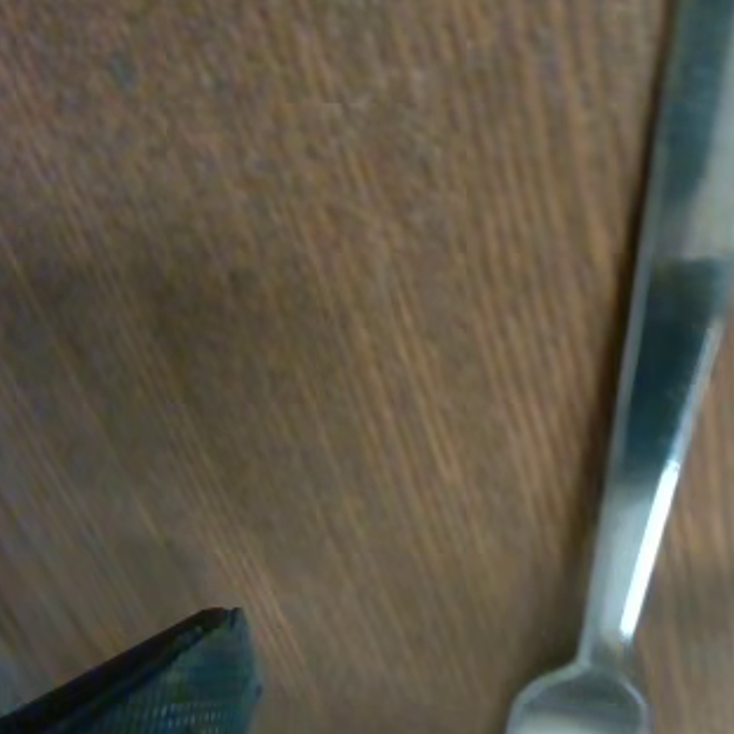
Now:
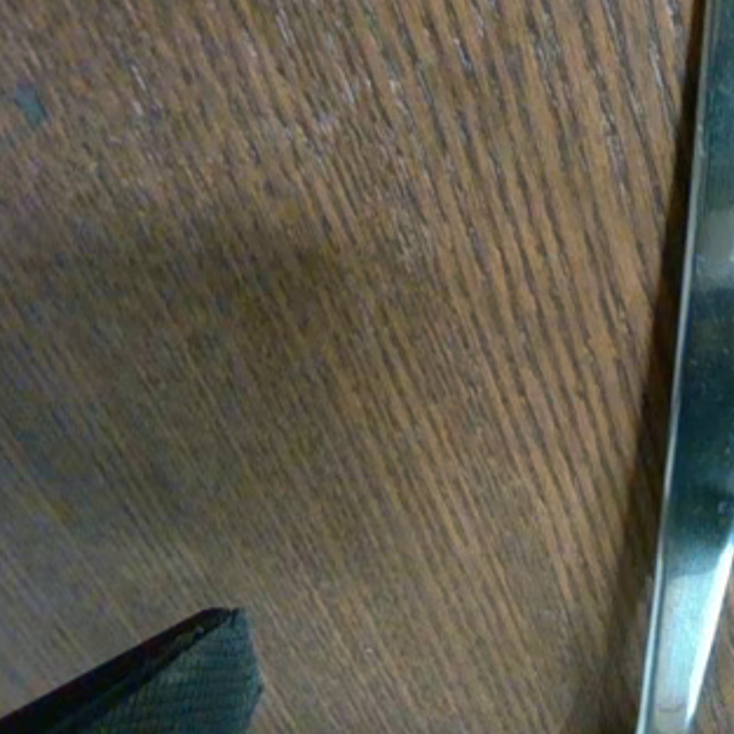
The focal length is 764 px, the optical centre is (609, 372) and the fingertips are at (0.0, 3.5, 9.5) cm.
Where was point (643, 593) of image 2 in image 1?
[594, 518]
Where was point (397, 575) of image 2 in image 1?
[388, 492]
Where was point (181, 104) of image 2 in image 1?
[243, 78]
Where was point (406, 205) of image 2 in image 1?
[421, 174]
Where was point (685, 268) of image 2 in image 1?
[642, 242]
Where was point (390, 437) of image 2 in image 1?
[392, 369]
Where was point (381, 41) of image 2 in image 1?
[411, 39]
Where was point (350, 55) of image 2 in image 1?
[385, 48]
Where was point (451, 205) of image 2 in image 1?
[458, 176]
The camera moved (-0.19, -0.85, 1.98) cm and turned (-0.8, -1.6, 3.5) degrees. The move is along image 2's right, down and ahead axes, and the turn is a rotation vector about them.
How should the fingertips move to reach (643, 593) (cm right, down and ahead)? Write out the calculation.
Same point in image 1: (594, 518)
Lens distortion: small
Without the rotation = (594, 518) rotated by (0.8, 1.6, -3.5) degrees = (624, 507)
Shift in y = 507 - 593 = -86 px
Pixels from centre = 507 - 372 = 135 px
Depth = (focal length * move down - pixels from centre * move ahead) / shift = (764 * (-0.85) - 135 * 1.98) / (-86) = (-649.4 - 267.3) / (-86) = -916.7 / (-86) = 10.7 cm
Right of the camera = (x - centre x) * depth / focal length = (643 - 609) * 10.7 / 764 = 0.5 cm
Down from the camera = (y - centre y) * depth / focal length = (593 - 372) * 10.7 / 764 = 3.1 cm
Offset = (right, down, depth) - fingertips = (0.5, 3.1, 10.7) - (0.0, 3.5, 9.5) = (0.5, -0.4, 1.2) cm
Between the fingers? maybe
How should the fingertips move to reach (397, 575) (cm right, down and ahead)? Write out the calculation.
Same point in image 1: (388, 492)
Lens distortion: small
Without the rotation = (388, 492) rotated by (0.8, 1.6, -3.5) degrees = (419, 493)
Shift in y = 493 - 575 = -82 px
Pixels from centre = 493 - 372 = 121 px
Depth = (focal length * move down - pixels from centre * move ahead) / shift = (764 * (-0.85) - 121 * 1.98) / (-82) = (-649.4 - 239.58) / (-82) = -888.98 / (-82) = 10.8 cm
Right of the camera = (x - centre x) * depth / focal length = (397 - 609) * 10.8 / 764 = -3.0 cm
Down from the camera = (y - centre y) * depth / focal length = (575 - 372) * 10.8 / 764 = 2.9 cm
Offset = (right, down, depth) - fingertips = (-3.0, 2.9, 10.8) - (0.0, 3.5, 9.5) = (-3.0, -0.6, 1.3) cm
Between the fingers? maybe
